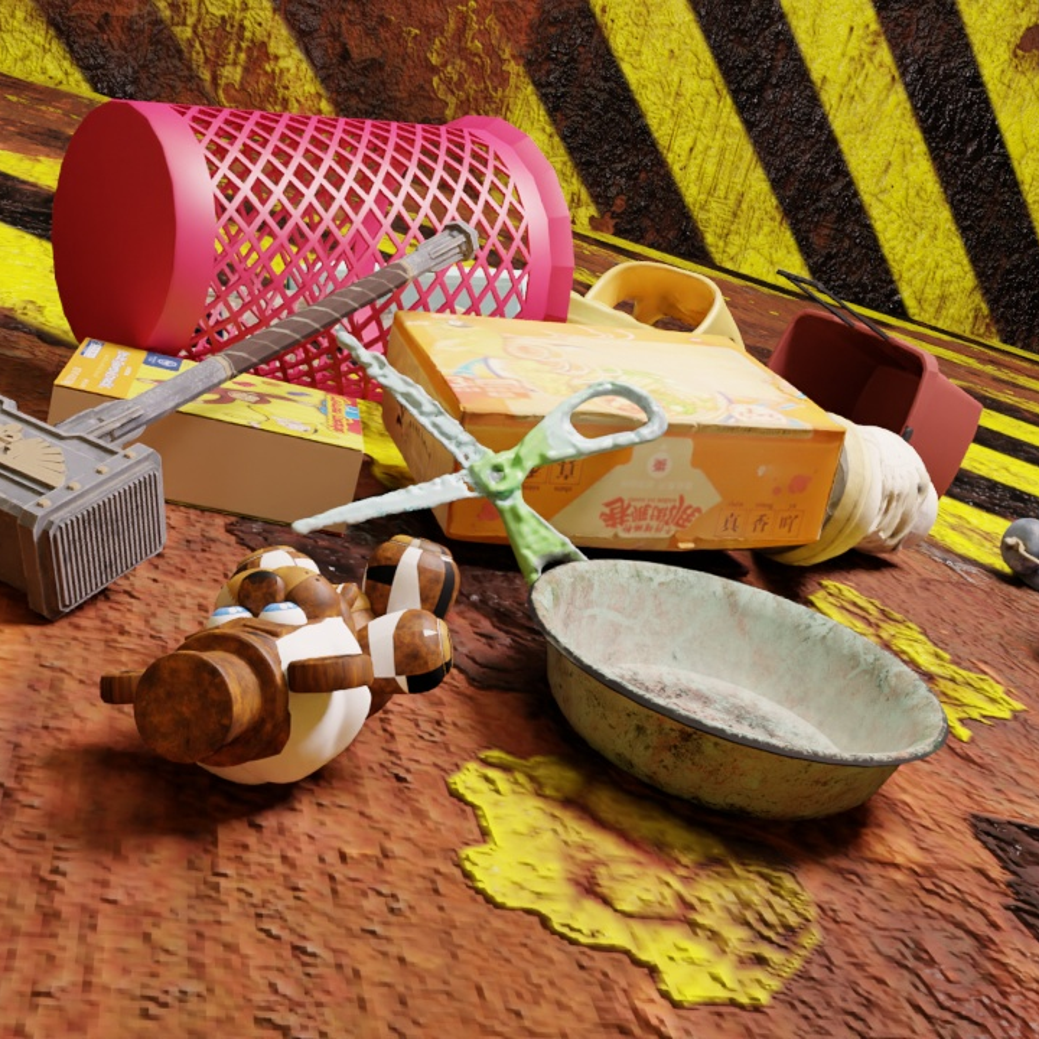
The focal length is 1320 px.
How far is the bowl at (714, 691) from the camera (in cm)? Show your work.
Edges: (530, 601), (946, 739)
True span ≈ 16.0 cm
Span in the image = √((946 − 530)² + (739 − 601)²) = 438 px
Distance = focal length × true span / span in the image = 1320 × 16.0 / 438 = 48.2 cm
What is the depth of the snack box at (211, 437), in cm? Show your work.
Edges: (49, 402), (361, 472)
True span ≈ 14.4 cm
Span in the image = √((361 − 49)² + (472 − 402)²) = 320 px
Distance = focal length × true span / span in the image = 1320 × 14.4 / 320 = 59.4 cm
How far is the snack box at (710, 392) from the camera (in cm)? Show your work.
Edges: (383, 418), (840, 456)
True span ≈ 23.2 cm
Span in the image = √((840 − 383)² + (456 − 418)²) = 459 px
Distance = focal length × true span / span in the image = 1320 × 23.2 / 459 = 66.7 cm
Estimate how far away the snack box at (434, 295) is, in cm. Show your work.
Edges: (377, 307), (527, 281)
True span ≈ 11.0 cm
Span in the image = √((527 − 377)² + (307 − 281)²) = 152 px
Distance = focal length × true span / span in the image = 1320 × 11.0 / 152 = 95.5 cm
